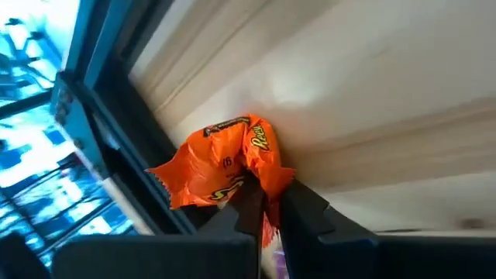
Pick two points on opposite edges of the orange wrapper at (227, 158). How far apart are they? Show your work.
Actual size ≈ 3.7 cm
Edge pixels: (209, 204), (246, 115)
Apparent size = √((246 - 209)² + (204 - 115)²) = 96 px
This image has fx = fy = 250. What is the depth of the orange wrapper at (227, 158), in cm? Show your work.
Depth = focal length × actual size / apparent size = 250 × 3.7 / 96 = 9.6 cm
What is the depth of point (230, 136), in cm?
9.4
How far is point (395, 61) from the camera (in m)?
0.06
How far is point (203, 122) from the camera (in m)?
0.12
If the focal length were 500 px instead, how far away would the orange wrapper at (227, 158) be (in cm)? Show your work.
Depth = focal length × actual size / apparent size = 500 × 3.7 / 96 = 19.3 cm
